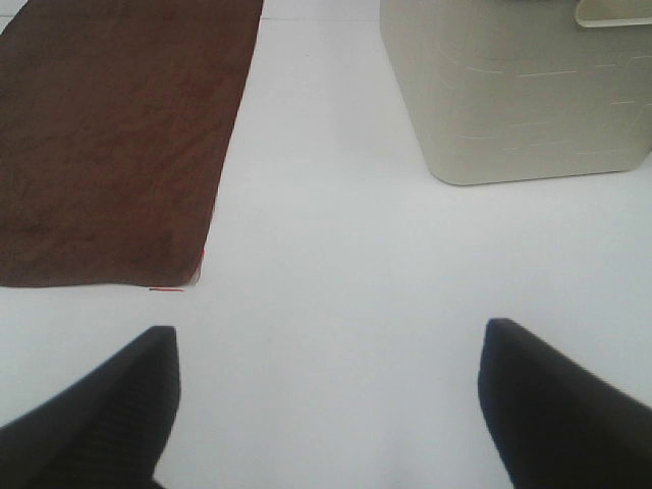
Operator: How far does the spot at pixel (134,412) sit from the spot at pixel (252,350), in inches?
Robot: 10.1 in.
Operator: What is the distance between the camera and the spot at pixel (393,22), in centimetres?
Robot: 51.4 cm.
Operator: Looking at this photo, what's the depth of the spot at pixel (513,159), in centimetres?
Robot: 41.4 cm.
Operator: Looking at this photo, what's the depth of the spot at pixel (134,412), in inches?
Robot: 3.7 in.
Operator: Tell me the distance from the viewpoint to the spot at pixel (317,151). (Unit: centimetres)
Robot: 47.1 cm.
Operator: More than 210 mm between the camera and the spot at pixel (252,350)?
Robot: Yes.
